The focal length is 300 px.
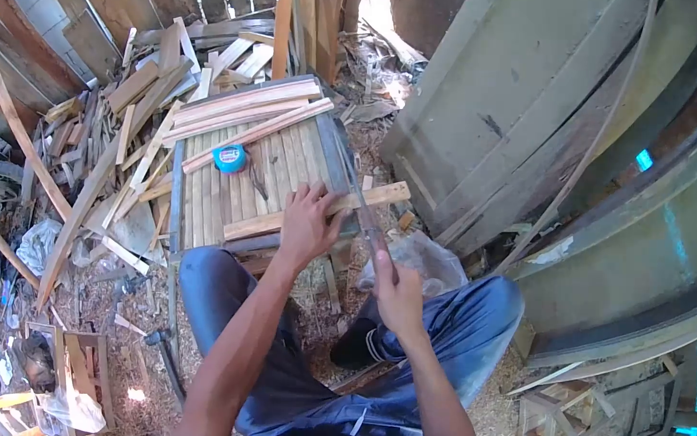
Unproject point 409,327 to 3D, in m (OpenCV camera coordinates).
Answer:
(0.080, 0.139, 0.354)

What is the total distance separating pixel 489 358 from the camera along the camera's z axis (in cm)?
41.9

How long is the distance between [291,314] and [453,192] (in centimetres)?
53.8

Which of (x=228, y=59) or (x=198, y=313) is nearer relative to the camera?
(x=198, y=313)

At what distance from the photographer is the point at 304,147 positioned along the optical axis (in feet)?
1.821

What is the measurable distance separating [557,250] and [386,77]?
0.974m

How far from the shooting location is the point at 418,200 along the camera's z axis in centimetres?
85.4

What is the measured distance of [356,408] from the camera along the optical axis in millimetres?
402

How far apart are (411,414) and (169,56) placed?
3.819 ft

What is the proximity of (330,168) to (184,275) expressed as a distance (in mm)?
311

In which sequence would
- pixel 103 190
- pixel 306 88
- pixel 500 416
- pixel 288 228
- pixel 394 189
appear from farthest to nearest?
pixel 103 190 → pixel 500 416 → pixel 306 88 → pixel 394 189 → pixel 288 228

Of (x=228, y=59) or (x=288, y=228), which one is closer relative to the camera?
(x=288, y=228)

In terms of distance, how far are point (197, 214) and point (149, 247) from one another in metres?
0.469

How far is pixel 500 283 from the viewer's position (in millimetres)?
466

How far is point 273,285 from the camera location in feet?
1.233

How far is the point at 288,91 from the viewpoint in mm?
588

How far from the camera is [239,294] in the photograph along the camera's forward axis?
0.386 m

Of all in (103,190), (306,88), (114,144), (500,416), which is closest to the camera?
(306,88)

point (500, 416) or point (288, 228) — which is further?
point (500, 416)

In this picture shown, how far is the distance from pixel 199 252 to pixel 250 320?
0.426 feet

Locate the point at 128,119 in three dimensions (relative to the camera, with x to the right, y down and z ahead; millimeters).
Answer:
(-705, -335, 724)

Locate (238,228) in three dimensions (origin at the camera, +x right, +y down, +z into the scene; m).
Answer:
(-0.181, 0.017, 0.462)

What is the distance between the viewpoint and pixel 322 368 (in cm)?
72.4
